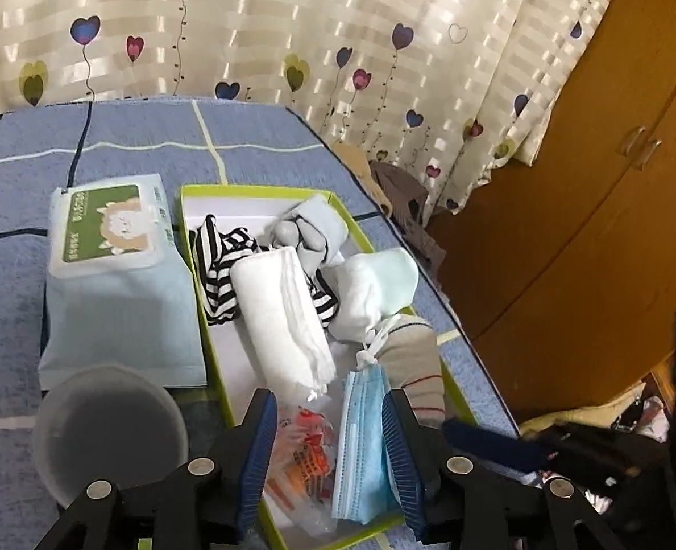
Could you tell me how far apart pixel (122, 113) and pixel (97, 198) really are, in cm? Use a full sentence.
=> The segment joining pixel (122, 113) and pixel (97, 198) has a length of 31.0 cm.
From where this photo was taken, how far away is pixel (97, 198), in cm? Use a full sentence.
=> The camera is separated from pixel (97, 198) by 17.9 cm.
At what distance from the camera does pixel (362, 331) appear, in cm? Use a full sentence.
=> The distance from the camera to pixel (362, 331) is 23.1 cm.
